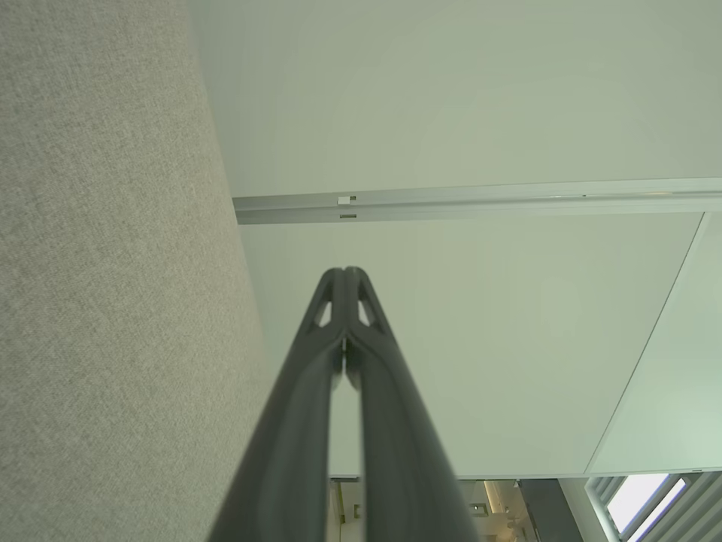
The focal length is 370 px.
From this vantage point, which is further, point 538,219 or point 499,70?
point 538,219

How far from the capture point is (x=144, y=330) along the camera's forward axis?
22.7cm

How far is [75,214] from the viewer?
0.559ft

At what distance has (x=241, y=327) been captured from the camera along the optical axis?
1.342 ft

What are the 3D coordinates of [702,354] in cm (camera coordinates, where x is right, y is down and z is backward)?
(80.2, 19.8, -89.1)

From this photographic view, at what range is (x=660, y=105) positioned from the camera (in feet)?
2.046

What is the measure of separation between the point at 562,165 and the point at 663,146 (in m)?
0.170

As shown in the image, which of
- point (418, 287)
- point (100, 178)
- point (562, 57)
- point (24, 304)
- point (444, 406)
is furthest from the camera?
point (444, 406)

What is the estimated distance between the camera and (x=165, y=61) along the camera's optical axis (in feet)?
0.833

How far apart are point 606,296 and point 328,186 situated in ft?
2.107

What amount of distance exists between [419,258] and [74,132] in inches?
26.94

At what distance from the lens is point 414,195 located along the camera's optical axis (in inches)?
28.44

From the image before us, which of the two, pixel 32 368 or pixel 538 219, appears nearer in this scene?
pixel 32 368

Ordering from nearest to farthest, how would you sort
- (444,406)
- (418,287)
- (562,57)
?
(562,57) → (418,287) → (444,406)

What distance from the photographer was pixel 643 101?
0.621 m

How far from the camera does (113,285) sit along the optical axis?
19.8 cm

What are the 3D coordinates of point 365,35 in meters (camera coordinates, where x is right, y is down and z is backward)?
(0.008, -0.385, -0.580)

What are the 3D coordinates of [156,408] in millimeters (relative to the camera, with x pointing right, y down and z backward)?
(-139, 94, -239)

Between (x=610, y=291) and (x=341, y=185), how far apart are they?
24.32 inches

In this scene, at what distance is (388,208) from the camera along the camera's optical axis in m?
0.738

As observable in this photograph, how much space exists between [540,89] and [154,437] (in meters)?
0.716

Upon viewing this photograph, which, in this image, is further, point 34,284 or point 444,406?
point 444,406

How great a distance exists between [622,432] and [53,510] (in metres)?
1.264
